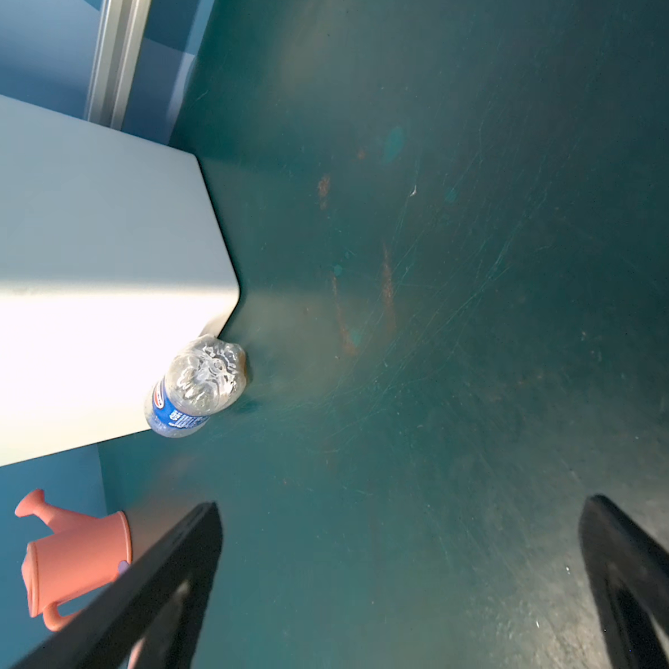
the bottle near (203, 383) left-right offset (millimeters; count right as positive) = -147
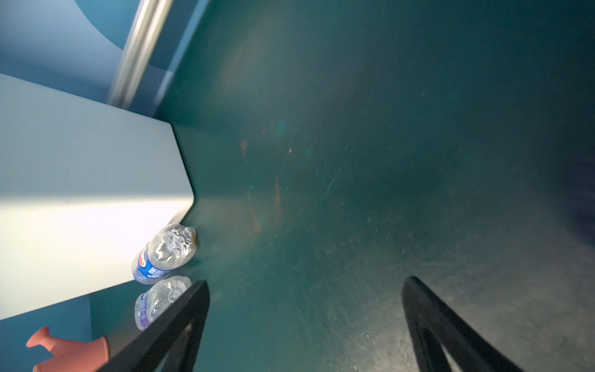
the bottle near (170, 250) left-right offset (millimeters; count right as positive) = -183
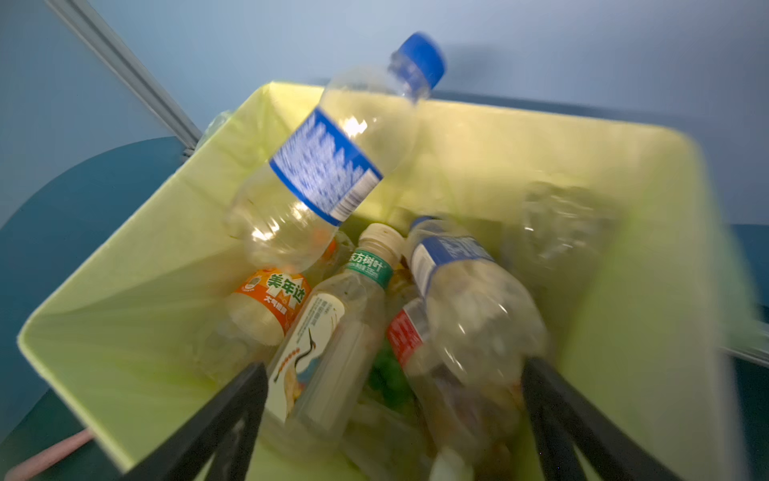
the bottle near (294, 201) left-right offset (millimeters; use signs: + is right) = -58
